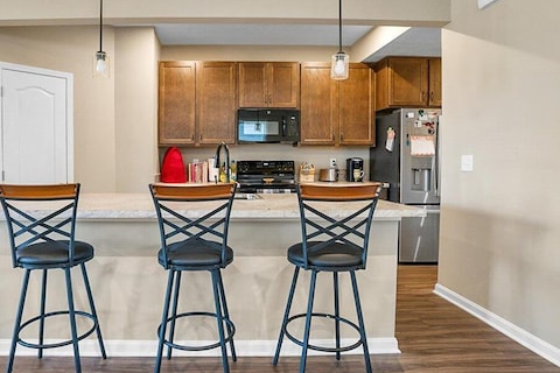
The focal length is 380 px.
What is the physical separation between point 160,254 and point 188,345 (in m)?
0.74

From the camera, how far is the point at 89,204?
2.15 metres

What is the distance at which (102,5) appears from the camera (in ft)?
9.09

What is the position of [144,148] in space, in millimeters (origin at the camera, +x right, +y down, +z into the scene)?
(-1544, -430, 4147)

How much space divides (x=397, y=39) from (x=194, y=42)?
7.83 ft

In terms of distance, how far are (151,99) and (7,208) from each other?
2.59m

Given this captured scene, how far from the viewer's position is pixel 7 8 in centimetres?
275

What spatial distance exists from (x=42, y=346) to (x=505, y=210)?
9.67ft

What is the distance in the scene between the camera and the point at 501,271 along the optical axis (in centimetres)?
284

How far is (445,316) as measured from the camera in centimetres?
308

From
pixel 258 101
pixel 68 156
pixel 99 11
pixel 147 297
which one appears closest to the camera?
pixel 147 297

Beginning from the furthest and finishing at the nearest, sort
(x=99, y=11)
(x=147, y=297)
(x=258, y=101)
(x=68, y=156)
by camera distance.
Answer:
(x=258, y=101), (x=68, y=156), (x=99, y=11), (x=147, y=297)

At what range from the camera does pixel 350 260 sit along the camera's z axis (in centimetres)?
190

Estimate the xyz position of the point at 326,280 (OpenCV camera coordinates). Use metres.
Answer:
(0.27, 0.57, 2.39)

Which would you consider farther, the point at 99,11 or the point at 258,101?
the point at 258,101

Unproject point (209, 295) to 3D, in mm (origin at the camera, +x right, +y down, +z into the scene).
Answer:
(-435, 658, 2299)

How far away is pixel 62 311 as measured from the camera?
2.08m

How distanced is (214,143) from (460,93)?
2.71m

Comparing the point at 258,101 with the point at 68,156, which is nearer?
the point at 68,156

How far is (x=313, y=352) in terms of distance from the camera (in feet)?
7.86

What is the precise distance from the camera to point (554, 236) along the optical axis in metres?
2.40

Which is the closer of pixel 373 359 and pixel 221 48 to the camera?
pixel 373 359

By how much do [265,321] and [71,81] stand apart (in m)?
3.19
